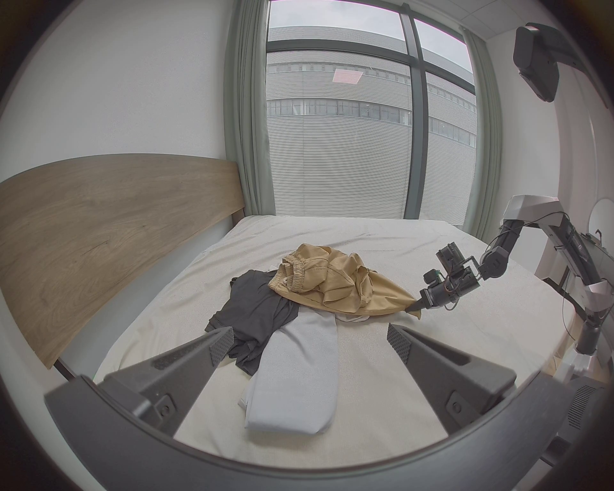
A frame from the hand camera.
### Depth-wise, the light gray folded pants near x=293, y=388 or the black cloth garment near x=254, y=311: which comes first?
light gray folded pants

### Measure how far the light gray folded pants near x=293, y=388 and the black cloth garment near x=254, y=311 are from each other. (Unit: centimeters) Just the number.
19.8

